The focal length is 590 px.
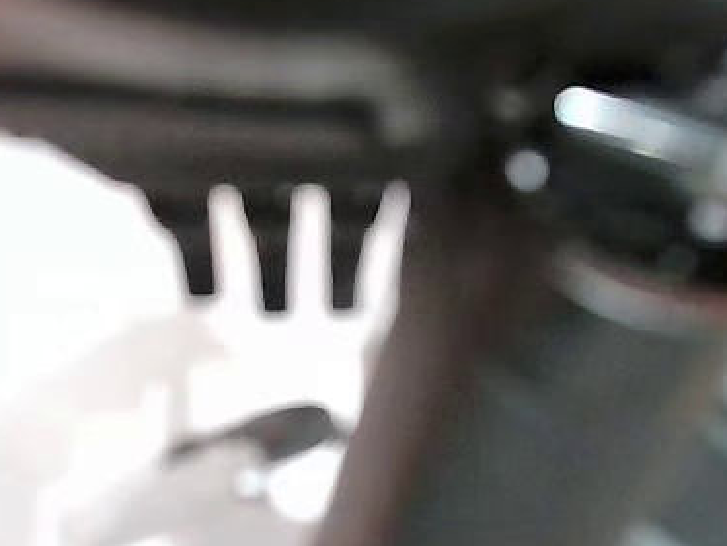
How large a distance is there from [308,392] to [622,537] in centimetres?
45.2

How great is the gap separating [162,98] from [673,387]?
0.166ft

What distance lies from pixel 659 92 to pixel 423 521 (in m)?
0.048

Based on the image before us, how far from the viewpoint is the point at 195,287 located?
0.187 m

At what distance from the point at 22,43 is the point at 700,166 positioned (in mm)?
56

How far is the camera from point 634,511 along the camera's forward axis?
0.062 m

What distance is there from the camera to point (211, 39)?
0.047 meters

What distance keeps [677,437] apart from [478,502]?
2.0cm

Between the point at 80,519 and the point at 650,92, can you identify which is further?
the point at 80,519

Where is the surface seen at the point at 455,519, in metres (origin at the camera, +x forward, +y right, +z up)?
(0.064, 0.010, -0.028)

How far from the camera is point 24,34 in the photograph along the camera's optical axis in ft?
0.154

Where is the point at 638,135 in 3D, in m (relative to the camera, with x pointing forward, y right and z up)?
(0.053, 0.022, 0.011)

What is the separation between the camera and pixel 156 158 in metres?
0.062

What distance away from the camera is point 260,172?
6.2 centimetres

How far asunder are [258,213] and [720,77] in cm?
13.2

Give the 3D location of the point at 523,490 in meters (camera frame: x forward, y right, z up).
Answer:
(0.059, 0.016, -0.022)

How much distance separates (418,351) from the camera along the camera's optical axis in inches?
2.48

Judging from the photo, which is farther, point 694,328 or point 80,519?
point 80,519

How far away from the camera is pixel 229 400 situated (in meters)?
0.491

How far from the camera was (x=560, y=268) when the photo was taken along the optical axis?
0.050m
